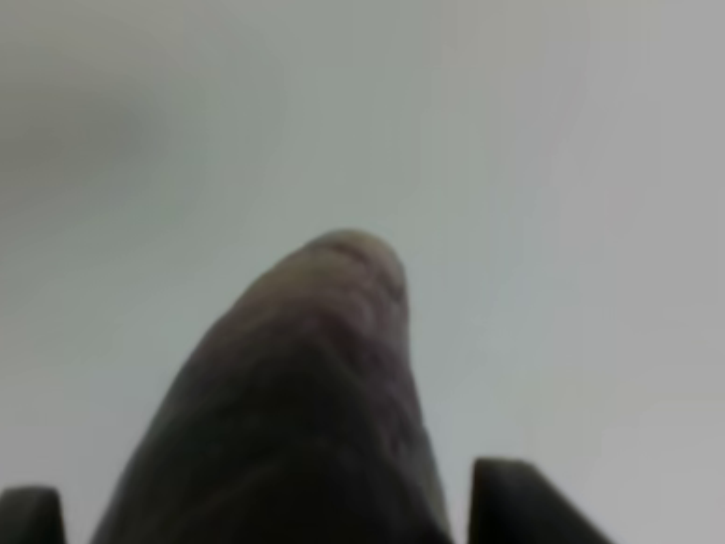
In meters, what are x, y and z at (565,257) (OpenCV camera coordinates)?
(0.063, -0.005, 0.358)

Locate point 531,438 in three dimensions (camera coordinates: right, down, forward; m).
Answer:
(0.050, 0.049, 0.340)

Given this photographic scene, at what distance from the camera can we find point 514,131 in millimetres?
364

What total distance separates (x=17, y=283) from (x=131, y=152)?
0.05m

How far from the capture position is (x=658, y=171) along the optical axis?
37.4 centimetres

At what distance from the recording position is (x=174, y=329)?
321 mm

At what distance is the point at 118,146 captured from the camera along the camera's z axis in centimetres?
33.1

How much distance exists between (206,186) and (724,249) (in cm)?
16.6

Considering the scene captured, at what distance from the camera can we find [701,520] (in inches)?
13.68

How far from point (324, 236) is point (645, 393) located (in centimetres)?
10.9

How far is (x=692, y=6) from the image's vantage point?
1.288 feet

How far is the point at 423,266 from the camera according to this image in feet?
1.13

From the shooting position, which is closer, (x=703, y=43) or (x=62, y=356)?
(x=62, y=356)

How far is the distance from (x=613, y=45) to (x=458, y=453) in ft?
0.48

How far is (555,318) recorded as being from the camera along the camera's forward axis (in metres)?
0.35

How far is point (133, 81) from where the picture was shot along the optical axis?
0.34 metres

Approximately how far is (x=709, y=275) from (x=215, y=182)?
0.519ft

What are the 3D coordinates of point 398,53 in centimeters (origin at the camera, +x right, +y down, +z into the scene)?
(1.1, -6.8, 36.1)

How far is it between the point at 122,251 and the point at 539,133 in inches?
5.37
